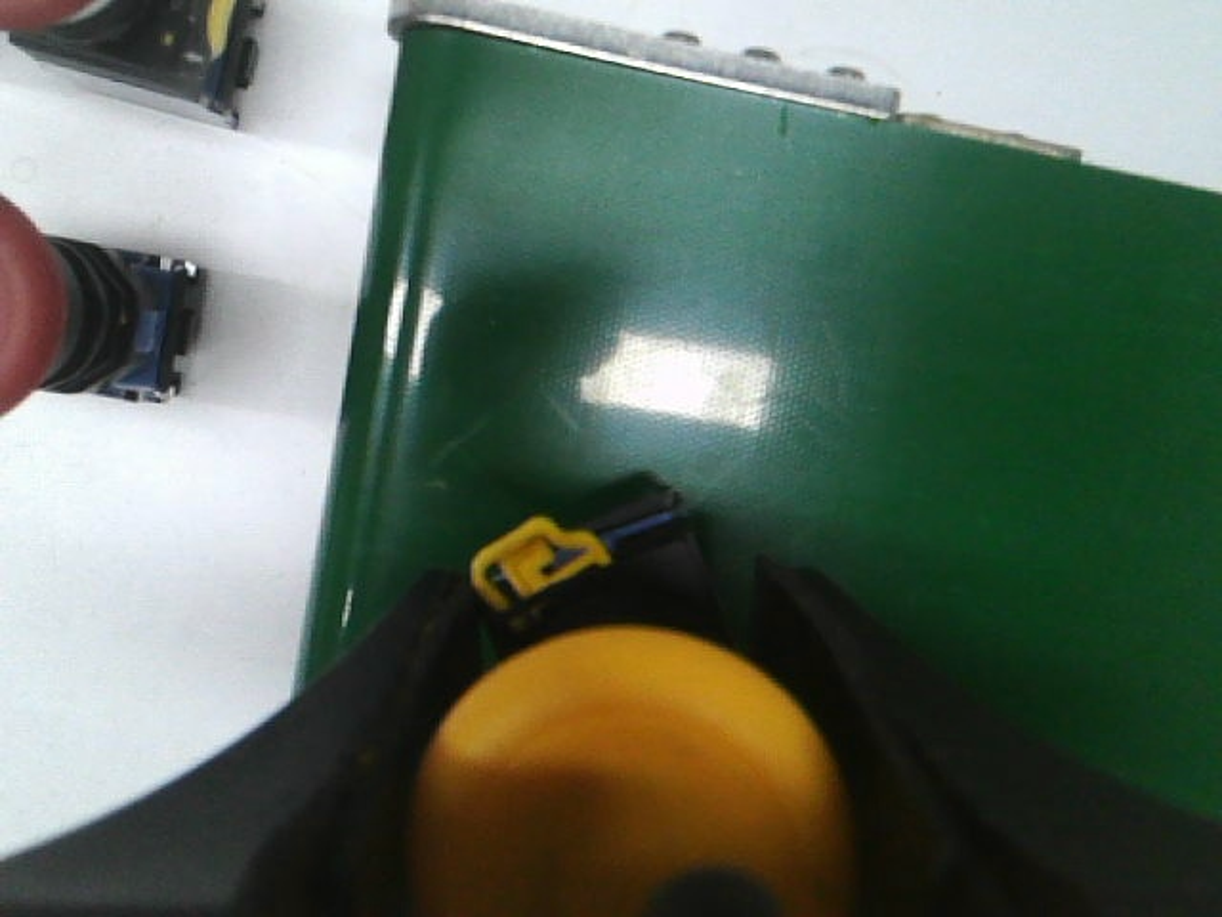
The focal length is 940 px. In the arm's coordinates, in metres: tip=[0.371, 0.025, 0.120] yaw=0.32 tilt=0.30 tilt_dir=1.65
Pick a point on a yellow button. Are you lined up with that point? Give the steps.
Yellow button: pixel (631, 765)
Where the gripper would land: (609, 687)
Error right in the picture: about -0.002 m
Error up in the picture: about 0.005 m (as if seen from straight overhead; perspective puts the point's pixel below the landing spot)
Picture right, in the arm's axes = (cos(yaw), sin(yaw)) = (cos(0.32), sin(0.32)) = (0.949, 0.315)
Picture up, in the arm's axes = (-sin(yaw), cos(yaw)) = (-0.315, 0.949)
Move = error right * picture right + error up * picture up = -0.002 * (0.949, 0.315) + 0.005 * (-0.315, 0.949) = (-0.003, 0.004) m
New position = tip + move = (0.371, 0.025) + (-0.003, 0.004) = (0.368, 0.029) m
Length of the move = sqrt((-0.003)^2 + 0.004^2) = 0.005 m
Lined up (within 0.02 m)? 0.005 < 0.02, so yes
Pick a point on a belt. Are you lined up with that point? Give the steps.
Belt: pixel (860, 381)
Where the gripper would land: (609, 687)
Error right in the picture: about 0.043 m
Error up in the picture: about 0.038 m
Picture right, in the arm's axes = (cos(yaw), sin(yaw)) = (cos(0.32), sin(0.32)) = (0.949, 0.315)
Picture up, in the arm's axes = (-sin(yaw), cos(yaw)) = (-0.315, 0.949)
Move = error right * picture right + error up * picture up = 0.043 * (0.949, 0.315) + 0.038 * (-0.315, 0.949) = (0.029, 0.050) m
New position = tip + move = (0.371, 0.025) + (0.029, 0.050) = (0.400, 0.075) m
Length of the move = sqrt(0.029^2 + 0.050^2) = 0.058 m
Lined up (within 0.02 m)? 0.058 >= 0.02, so no
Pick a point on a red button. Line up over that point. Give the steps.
Red button: pixel (86, 323)
Where the gripper would land: (609, 687)
Error right in the picture: about -0.086 m
Error up in the picture: about 0.042 m
Picture right, in the arm's axes = (cos(yaw), sin(yaw)) = (cos(0.32), sin(0.32)) = (0.949, 0.315)
Picture up, in the arm's axes = (-sin(yaw), cos(yaw)) = (-0.315, 0.949)
Move = error right * picture right + error up * picture up = -0.086 * (0.949, 0.315) + 0.042 * (-0.315, 0.949) = (-0.095, 0.013) m
New position = tip + move = (0.371, 0.025) + (-0.095, 0.013) = (0.276, 0.038) m
Length of the move = sqrt((-0.095)^2 + 0.013^2) = 0.096 m
Lined up before moving (within 0.02 m)? 0.096 >= 0.02, so no
